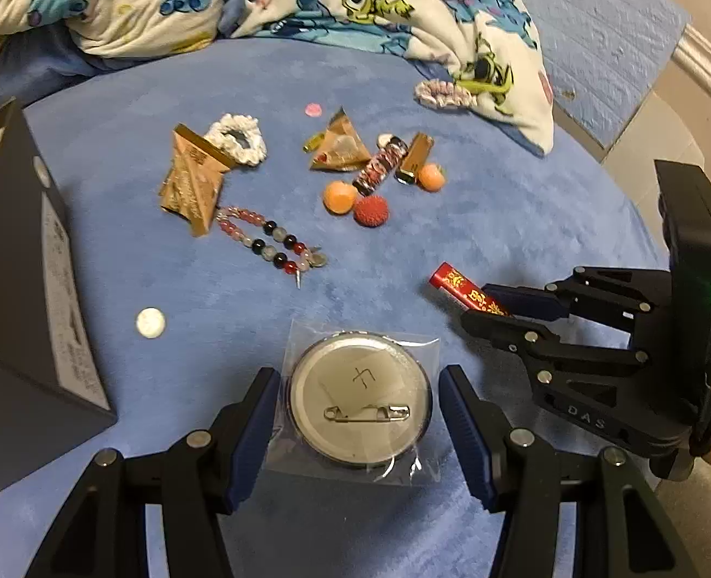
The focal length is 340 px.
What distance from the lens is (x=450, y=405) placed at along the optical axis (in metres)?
0.100

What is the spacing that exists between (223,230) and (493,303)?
189 mm

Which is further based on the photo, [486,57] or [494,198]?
[486,57]

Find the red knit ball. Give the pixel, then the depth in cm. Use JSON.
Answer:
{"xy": [371, 210], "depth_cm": 24.2}

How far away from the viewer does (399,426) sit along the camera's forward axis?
0.107m

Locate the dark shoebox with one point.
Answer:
[16,292]

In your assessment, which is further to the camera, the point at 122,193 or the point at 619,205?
the point at 619,205

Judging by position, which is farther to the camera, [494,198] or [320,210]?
[494,198]

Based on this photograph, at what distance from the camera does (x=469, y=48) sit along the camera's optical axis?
14.76 inches

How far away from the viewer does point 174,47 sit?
0.356 m

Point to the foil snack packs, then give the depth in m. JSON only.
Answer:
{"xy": [194, 183], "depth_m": 0.203}

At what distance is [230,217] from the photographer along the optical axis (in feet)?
0.759

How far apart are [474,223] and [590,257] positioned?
143mm

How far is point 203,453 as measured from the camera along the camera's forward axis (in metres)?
0.066

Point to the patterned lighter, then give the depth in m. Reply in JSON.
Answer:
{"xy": [382, 169], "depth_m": 0.272}

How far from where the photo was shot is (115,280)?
188mm

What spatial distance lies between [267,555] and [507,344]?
17.5 centimetres

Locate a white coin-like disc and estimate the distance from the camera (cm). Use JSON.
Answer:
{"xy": [150, 323], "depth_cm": 17.3}

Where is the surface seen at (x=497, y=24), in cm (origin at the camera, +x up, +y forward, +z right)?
(41.2, 36.6, 21.9)

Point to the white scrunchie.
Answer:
(236, 139)

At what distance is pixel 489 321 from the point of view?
184 mm

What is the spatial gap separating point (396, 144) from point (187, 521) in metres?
0.307

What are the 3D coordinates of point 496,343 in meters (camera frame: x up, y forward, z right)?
(-0.032, 0.179, 0.081)
